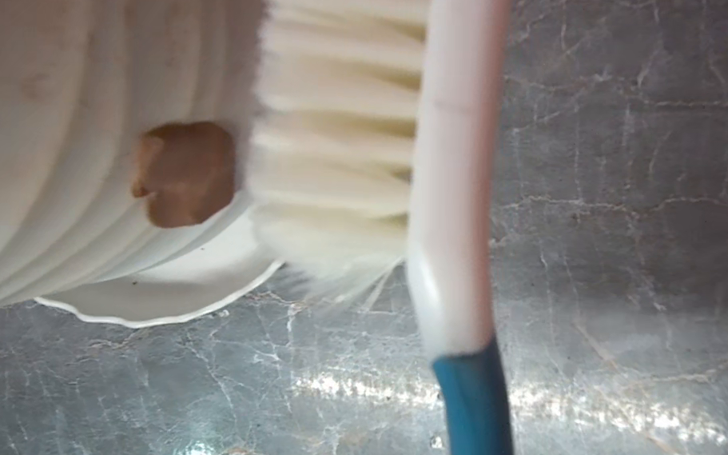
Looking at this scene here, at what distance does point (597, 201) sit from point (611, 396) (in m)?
0.07

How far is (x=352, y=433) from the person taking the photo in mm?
221

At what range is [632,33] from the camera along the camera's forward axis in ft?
0.54

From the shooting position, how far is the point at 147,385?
0.26m

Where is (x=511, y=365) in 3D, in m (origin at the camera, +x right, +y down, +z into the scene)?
(0.055, 0.047, 0.191)

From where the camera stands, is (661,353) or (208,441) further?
(208,441)

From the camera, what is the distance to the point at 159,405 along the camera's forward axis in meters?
0.26

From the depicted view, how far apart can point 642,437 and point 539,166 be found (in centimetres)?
9.7

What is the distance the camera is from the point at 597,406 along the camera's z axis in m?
0.18

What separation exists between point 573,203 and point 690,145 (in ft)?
0.14

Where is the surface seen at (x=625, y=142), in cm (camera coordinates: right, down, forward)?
(8.9, -2.7, 16.8)

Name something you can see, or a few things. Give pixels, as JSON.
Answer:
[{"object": "dried mud", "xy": [186, 172]}, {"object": "bristles", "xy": [352, 18]}, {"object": "brush", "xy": [460, 18]}]

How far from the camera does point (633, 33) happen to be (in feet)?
0.54

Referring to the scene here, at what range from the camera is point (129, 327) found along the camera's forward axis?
26.3 cm

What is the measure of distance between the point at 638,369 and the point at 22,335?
0.903ft

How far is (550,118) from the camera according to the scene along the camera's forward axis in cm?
17.9

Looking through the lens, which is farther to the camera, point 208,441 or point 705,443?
point 208,441
